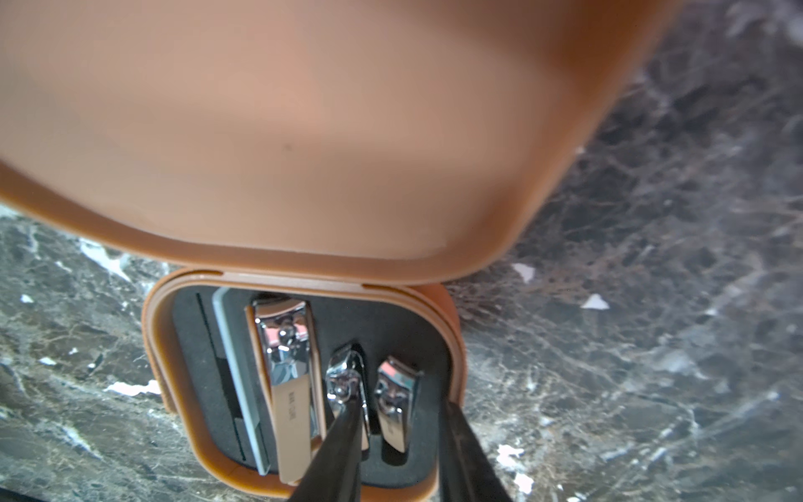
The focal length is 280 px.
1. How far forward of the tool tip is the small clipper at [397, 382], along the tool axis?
5 mm
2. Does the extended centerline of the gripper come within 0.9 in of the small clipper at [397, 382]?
Yes
